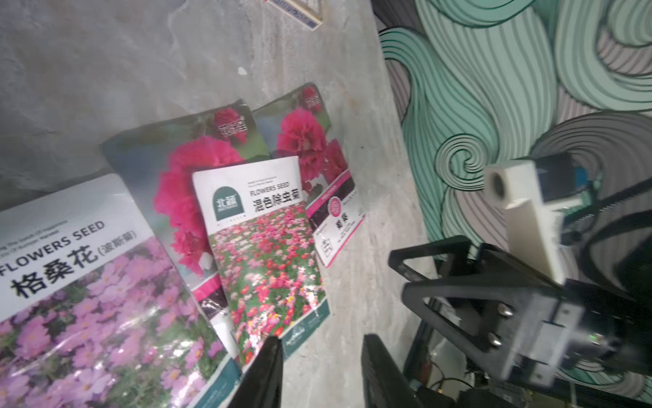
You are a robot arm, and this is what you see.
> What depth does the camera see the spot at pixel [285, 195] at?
That's 24.9 centimetres.
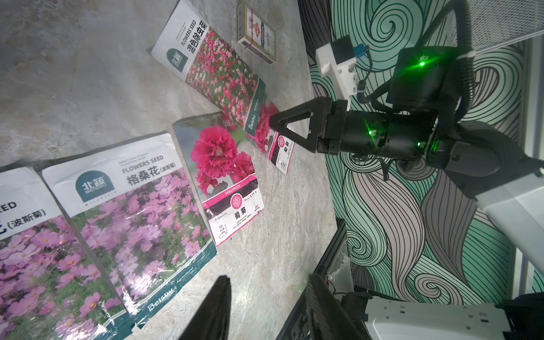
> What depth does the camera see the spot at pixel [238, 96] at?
That's 32.4 centimetres.
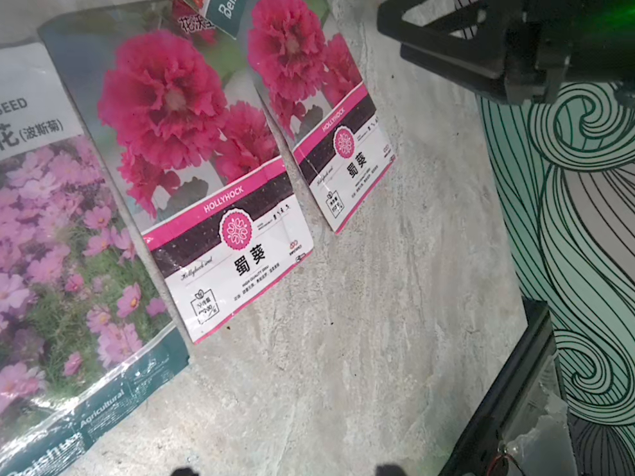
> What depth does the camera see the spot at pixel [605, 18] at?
That's 22.7 centimetres.
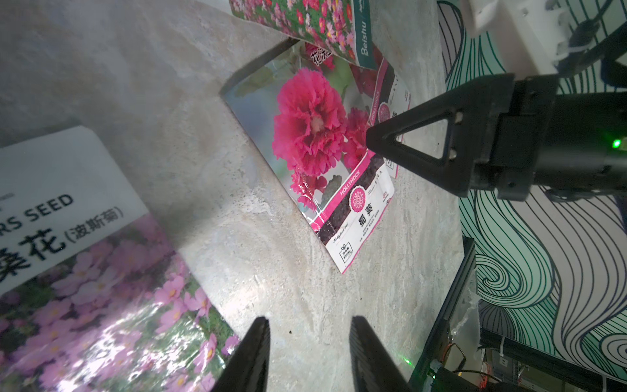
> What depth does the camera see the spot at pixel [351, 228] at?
That's 21.6 centimetres.
